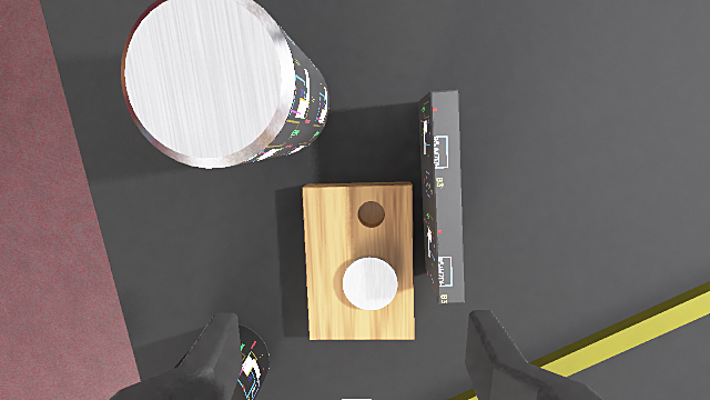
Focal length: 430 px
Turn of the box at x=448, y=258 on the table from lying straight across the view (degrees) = 86°
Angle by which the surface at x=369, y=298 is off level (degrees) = 0°
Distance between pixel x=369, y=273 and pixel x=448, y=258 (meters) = 0.06 meters
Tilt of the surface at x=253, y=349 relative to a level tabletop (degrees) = 90°
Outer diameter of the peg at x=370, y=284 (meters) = 0.03 meters
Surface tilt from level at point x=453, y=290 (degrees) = 0°
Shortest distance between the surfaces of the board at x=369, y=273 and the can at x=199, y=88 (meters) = 0.02 meters
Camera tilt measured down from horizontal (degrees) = 81°
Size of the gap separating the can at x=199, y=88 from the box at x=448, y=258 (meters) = 0.06 meters
